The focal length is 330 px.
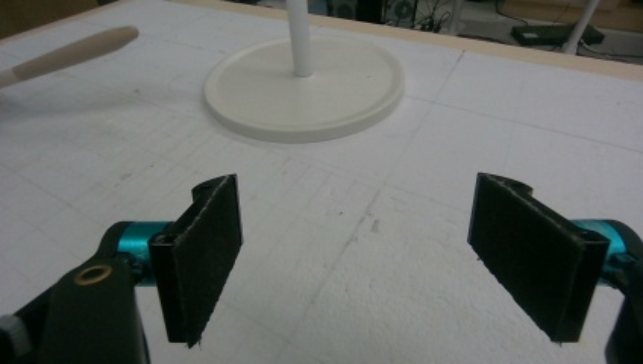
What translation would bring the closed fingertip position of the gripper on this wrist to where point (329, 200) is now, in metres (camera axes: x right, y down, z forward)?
(-0.002, 0.005, 0.121)

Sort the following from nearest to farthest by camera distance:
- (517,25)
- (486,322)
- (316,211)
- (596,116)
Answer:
(486,322)
(316,211)
(596,116)
(517,25)

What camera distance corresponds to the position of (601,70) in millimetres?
349

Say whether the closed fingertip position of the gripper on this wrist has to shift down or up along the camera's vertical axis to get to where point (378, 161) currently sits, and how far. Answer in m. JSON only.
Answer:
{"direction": "up", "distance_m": 0.025}

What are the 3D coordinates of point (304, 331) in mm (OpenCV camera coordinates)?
(-9, 77, 171)

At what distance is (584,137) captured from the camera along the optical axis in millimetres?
271

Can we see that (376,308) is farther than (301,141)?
No

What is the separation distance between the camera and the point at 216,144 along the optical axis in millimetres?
285

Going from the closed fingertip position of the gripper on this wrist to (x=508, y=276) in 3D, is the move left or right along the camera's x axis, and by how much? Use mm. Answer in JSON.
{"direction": "right", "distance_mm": 41}

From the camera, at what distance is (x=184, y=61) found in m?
0.410

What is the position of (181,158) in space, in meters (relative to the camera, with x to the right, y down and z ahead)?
(-0.116, -0.020, 0.273)

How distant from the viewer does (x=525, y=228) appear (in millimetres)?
80

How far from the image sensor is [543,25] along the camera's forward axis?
200.0 cm

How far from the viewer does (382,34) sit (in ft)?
1.498

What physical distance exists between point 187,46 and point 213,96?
0.176 m

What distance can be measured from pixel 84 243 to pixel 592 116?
419 millimetres

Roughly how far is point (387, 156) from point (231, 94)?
167 mm

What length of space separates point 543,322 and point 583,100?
1.068 ft

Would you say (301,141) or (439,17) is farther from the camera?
(439,17)

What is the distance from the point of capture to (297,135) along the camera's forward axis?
10.92 inches

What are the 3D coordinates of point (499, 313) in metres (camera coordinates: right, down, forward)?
(0.095, 0.069, 0.173)

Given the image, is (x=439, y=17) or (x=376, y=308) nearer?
(x=376, y=308)

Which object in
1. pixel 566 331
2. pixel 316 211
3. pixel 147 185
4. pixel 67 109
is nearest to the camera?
pixel 566 331

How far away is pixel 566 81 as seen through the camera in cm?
33.6

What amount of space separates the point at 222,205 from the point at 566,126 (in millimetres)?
312

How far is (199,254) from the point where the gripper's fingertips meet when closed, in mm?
53

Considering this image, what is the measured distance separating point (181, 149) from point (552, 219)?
273 millimetres
